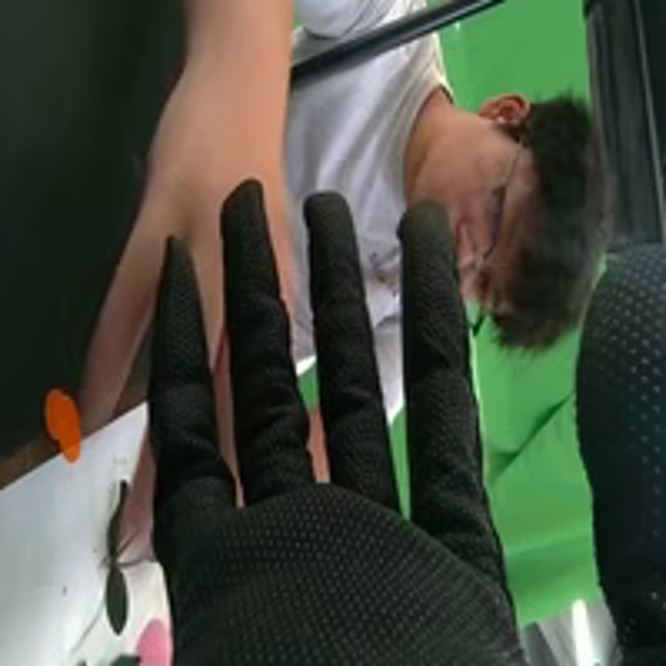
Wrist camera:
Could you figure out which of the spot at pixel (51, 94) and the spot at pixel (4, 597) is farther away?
Between the spot at pixel (51, 94) and the spot at pixel (4, 597), the one lying at greater depth is the spot at pixel (51, 94).

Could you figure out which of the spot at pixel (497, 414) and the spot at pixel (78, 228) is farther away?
Between the spot at pixel (497, 414) and the spot at pixel (78, 228), the one lying at greater depth is the spot at pixel (497, 414).

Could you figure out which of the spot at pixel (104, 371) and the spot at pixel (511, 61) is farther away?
Between the spot at pixel (104, 371) and the spot at pixel (511, 61), the one lying at greater depth is the spot at pixel (511, 61).

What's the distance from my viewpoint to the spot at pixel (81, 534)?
Seen from the camera, the spot at pixel (81, 534) lies at a depth of 170 millimeters.

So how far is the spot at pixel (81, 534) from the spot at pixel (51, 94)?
The actual distance between the spot at pixel (81, 534) and the spot at pixel (51, 94) is close to 119 millimeters.

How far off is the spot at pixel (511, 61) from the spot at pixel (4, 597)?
The straight-line distance between the spot at pixel (4, 597) and the spot at pixel (511, 61) is 1437 millimeters.

